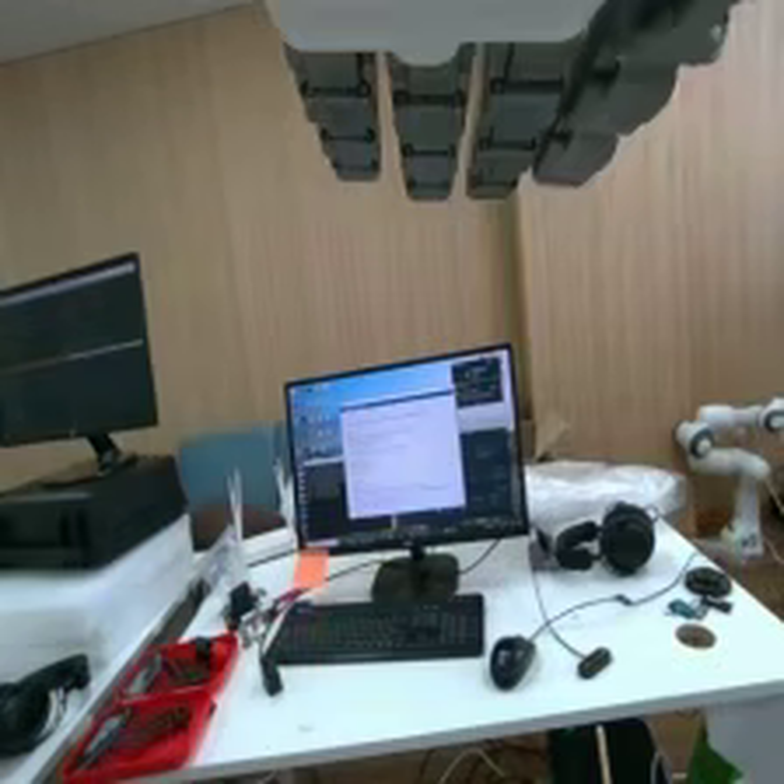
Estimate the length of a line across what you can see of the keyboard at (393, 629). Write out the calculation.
Physical size ≈ 43.4 cm
Opposite edges: (277, 635), (483, 626)
Size in pixels = √((483 - 277)² + (635 - 626)²) = 206 px
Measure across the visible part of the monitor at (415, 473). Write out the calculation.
Physical size ≈ 53.4 cm
Opposite edges: (294, 485), (520, 464)
Size in pixels = √((520 - 294)² + (485 - 464)²) = 227 px
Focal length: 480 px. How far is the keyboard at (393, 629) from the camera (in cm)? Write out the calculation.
Depth = focal length · physical size / size in pixels = 480 · 43.4 / 206 = 101.1 cm
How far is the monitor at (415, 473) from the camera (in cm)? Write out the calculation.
Depth = focal length · physical size / size in pixels = 480 · 53.4 / 227 = 112.9 cm
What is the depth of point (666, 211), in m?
2.468
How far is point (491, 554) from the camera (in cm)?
120.3
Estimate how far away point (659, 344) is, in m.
2.542
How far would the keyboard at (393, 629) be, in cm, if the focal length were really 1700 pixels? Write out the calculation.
Depth = focal length · physical size / size in pixels = 1700 · 43.4 / 206 = 358.2 cm
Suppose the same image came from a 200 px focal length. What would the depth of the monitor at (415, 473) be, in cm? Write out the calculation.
Depth = focal length · physical size / size in pixels = 200 · 53.4 / 227 = 47.0 cm
